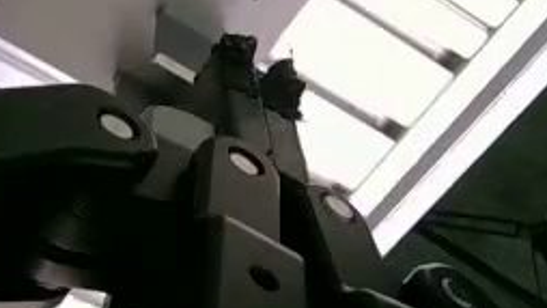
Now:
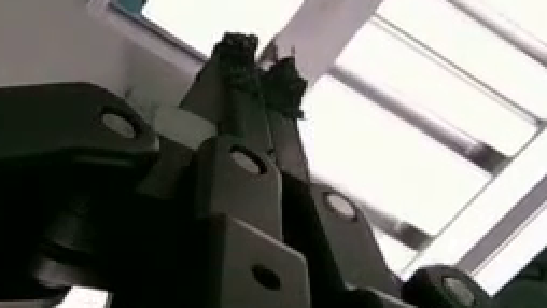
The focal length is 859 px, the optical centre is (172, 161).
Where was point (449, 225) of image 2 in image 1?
[420, 117]
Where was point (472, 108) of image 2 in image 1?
[436, 19]
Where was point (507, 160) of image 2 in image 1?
[465, 62]
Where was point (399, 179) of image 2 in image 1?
[379, 79]
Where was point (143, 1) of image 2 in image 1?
out of view
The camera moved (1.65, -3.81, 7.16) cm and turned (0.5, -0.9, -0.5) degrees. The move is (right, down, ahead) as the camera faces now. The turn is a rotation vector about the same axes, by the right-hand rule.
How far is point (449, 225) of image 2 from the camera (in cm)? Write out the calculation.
Match in image 1: (420, 117)
Lens distortion: small
Without the rotation = (420, 117) rotated by (-0.5, 0.9, 0.5) degrees = (435, 127)
Parallax in y = 127 − 225 = -98 px
Pixels from centre = 127 − 161 = -34 px
Depth = (focal length × move down − pixels from centre × move ahead) ÷ parallax = (859 × (-3.81) − (-34) × 7.16) ÷ (-98) = (-3272.79 − (-243.44)) ÷ (-98) = -3029.35 ÷ (-98) = 30.9 cm
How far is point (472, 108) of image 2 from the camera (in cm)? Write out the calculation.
Match in image 1: (436, 19)
Lens distortion: small
Without the rotation = (436, 19) rotated by (-0.5, 0.9, 0.5) degrees = (452, 28)
Parallax in y = 28 − 108 = -80 px
Pixels from centre = 28 − 161 = -133 px
Depth = (focal length × move down − pixels from centre × move ahead) ÷ parallax = (859 × (-3.81) − (-133) × 7.16) ÷ (-80) = (-3272.79 − (-952.28)) ÷ (-80) = -2320.51 ÷ (-80) = 29.0 cm
